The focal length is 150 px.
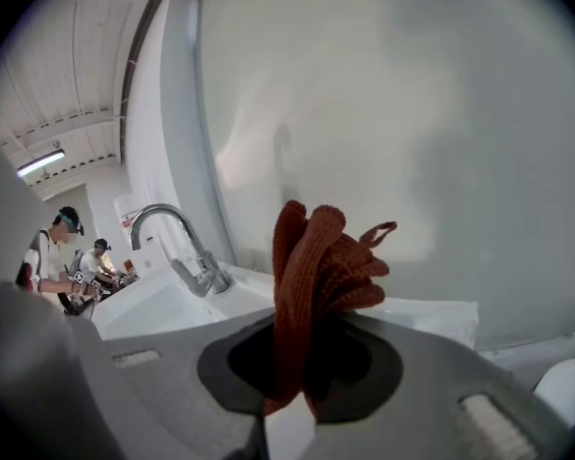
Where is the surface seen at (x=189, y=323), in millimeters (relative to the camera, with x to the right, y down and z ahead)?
(-355, 331, 457)

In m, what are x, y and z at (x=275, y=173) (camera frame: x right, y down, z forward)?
(-0.035, -0.158, 0.417)

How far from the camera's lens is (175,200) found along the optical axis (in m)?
0.557

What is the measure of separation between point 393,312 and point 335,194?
0.861ft

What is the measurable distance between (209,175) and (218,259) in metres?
0.374

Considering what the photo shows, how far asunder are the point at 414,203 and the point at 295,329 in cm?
31.7

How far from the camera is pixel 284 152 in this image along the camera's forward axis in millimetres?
378

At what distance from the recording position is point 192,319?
471mm

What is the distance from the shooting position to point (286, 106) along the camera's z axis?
1.076 feet

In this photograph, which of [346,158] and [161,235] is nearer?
[346,158]

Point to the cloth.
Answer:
(317,266)

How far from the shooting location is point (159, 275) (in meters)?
0.599

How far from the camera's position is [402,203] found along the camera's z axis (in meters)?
0.258

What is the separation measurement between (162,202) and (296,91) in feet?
2.787

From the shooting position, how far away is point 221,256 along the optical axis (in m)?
0.686

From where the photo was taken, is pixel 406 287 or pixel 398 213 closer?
pixel 398 213

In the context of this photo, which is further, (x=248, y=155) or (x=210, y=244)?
(x=210, y=244)

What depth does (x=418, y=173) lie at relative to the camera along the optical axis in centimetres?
22.3
